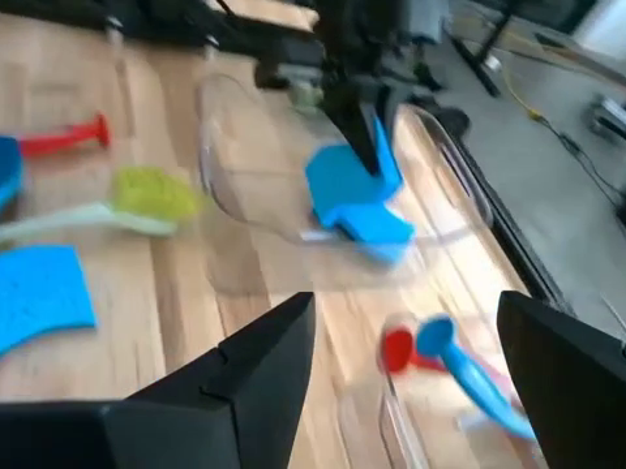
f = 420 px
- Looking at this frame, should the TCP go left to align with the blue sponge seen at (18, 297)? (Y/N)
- Y
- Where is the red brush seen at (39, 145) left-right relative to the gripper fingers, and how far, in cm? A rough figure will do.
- Close to 29 centimetres left.
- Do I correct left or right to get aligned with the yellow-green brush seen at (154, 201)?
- Left, that's it.
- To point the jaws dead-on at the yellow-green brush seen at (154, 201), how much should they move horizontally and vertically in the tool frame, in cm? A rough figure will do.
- The gripper should go 18 centimetres left and 4 centimetres down.
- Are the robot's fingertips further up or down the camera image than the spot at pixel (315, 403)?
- The robot's fingertips are further up in the camera image.
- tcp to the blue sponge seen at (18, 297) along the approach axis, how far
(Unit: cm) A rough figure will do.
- Something like 15 centimetres.
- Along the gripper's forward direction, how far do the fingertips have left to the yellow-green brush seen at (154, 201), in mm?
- About 226 millimetres, forward only.
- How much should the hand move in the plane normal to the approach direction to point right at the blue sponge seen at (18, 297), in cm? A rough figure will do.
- The sideways and vertical offset from the gripper's axis to the blue sponge seen at (18, 297) is 24 centimetres left and 8 centimetres down.
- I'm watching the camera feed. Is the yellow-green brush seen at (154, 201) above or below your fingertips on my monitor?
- In the camera image, the yellow-green brush seen at (154, 201) is above the fingertips.
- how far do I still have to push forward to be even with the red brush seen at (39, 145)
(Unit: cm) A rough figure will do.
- About 25 centimetres.
